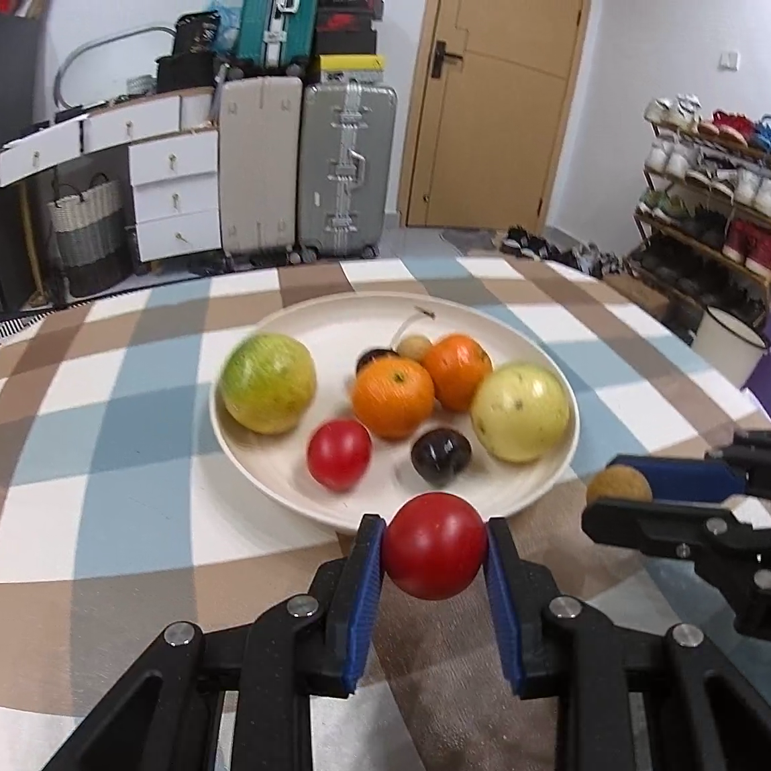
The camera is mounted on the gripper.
object width the red tomato: 1.1 inches.
estimated 3D distance, the shoe rack @ (721, 195) to the cream plate @ (500, 484): 58.9 inches.
farther item, the small brown round fruit vs the shoe rack: The shoe rack.
nearer item, the red tomato vs the cream plate: The red tomato.
